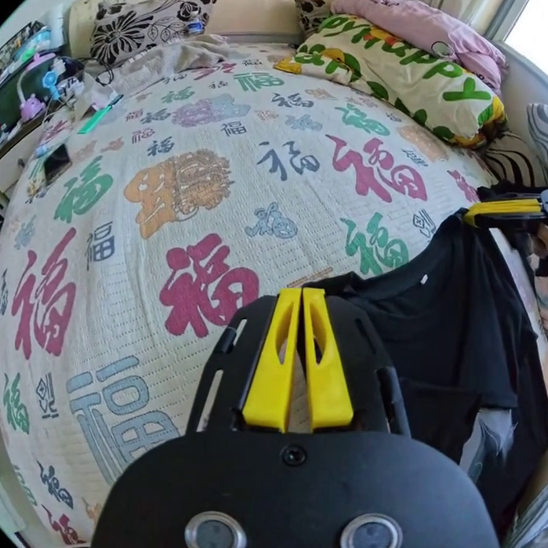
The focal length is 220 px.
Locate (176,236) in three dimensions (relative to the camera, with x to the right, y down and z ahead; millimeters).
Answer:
(-137, -53, 293)

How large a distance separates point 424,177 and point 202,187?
1.516 ft

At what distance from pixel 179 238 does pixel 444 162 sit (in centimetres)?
68.1

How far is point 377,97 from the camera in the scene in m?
0.58

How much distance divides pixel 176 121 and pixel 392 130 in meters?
0.56

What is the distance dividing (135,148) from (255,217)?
33.9 cm

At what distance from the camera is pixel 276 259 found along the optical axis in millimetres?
286

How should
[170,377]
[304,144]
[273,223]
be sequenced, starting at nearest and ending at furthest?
[170,377], [273,223], [304,144]

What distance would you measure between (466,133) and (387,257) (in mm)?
629

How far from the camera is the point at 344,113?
0.48 meters

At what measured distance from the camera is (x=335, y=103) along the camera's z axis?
0.51 m

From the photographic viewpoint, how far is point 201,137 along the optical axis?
393mm

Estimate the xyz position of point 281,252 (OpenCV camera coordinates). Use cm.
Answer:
(1.0, -2.8, 29.1)

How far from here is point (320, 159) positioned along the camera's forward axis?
1.237ft

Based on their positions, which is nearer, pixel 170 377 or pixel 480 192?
pixel 170 377

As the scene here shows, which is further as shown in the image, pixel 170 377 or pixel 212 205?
pixel 212 205

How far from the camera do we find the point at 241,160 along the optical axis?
0.36 meters

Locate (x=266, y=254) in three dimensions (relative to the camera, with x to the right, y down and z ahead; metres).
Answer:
(-0.009, -0.026, 0.289)

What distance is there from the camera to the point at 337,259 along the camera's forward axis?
28.9 centimetres

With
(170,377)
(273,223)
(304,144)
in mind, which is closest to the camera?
(170,377)

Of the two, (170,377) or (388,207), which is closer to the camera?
(170,377)

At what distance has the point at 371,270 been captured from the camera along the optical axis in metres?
0.28

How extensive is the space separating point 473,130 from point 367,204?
22.77 inches
